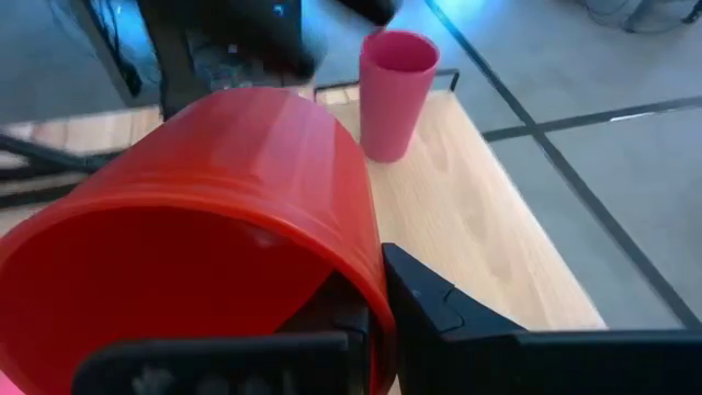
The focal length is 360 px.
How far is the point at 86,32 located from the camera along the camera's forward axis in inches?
48.97

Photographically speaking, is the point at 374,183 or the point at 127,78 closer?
the point at 374,183

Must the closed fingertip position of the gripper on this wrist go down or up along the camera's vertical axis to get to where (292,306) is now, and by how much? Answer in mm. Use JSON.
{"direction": "down", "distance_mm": 24}

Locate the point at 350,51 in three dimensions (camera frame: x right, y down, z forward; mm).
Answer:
(8, -920, 2242)

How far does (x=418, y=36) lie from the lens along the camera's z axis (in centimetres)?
36.0

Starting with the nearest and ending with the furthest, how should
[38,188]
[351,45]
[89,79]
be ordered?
[38,188] < [89,79] < [351,45]

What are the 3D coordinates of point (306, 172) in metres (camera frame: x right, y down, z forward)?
(-0.011, -0.006, 0.089)

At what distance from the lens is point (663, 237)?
4.945 ft

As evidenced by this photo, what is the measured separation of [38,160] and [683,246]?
2.097 m

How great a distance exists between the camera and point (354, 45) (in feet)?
7.465

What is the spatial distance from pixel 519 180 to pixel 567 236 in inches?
12.63

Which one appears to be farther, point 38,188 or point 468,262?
point 38,188

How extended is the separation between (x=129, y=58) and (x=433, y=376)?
1.773 meters

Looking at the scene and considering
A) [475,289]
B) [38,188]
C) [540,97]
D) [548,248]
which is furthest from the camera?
[540,97]

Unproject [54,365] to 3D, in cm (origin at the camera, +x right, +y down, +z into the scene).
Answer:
(-7.6, 4.4, 9.1)

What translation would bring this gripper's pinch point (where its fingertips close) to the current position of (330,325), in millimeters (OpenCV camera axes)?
(-14, 3, -49)

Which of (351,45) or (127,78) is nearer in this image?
(127,78)

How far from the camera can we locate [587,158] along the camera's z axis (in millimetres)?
1765

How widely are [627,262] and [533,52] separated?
154.9cm

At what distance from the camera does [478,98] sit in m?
2.045

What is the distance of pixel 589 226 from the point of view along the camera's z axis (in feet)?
4.992

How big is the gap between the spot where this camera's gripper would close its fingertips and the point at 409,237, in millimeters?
265

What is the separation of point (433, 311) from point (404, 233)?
306 mm

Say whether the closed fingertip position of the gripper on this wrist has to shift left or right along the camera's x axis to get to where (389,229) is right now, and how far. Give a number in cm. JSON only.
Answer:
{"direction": "right", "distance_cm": 3.2}

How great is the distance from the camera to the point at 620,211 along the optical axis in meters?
1.577

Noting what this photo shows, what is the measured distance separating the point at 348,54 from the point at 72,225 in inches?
90.81

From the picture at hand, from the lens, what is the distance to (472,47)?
234.2cm
